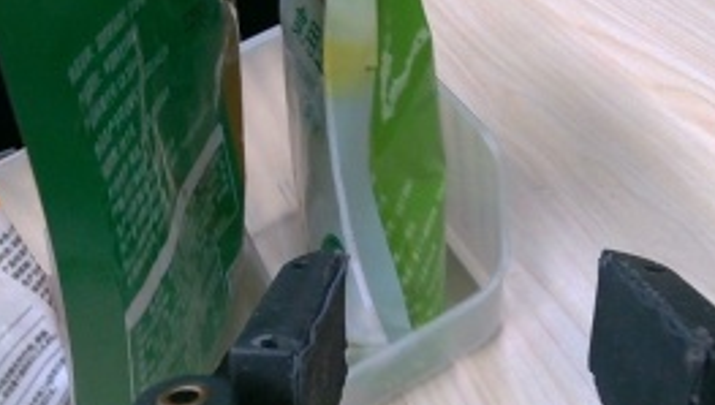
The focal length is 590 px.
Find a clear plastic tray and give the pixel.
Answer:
(477, 292)

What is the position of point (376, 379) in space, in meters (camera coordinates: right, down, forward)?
(0.007, 0.065, 0.212)

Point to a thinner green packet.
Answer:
(381, 129)

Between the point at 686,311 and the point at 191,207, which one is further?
the point at 191,207

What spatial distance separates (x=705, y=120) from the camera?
11.46 inches

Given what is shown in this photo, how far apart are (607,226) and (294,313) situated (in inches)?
8.80

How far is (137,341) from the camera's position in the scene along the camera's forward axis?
0.475 ft

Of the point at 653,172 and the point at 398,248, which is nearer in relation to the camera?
the point at 398,248

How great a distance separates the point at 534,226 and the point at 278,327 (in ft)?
0.73

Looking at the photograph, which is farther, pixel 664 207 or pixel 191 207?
pixel 664 207

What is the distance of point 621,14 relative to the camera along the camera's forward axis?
0.36m

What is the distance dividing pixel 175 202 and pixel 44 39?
0.07m

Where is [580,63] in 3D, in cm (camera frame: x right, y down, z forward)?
(13.2, -8.1, 34.4)

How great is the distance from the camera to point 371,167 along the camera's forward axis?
187 mm

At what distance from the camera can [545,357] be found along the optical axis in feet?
0.77

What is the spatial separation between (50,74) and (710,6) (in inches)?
14.57

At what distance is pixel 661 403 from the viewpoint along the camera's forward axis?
73 mm

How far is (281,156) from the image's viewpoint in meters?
0.35

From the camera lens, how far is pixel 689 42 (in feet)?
1.09
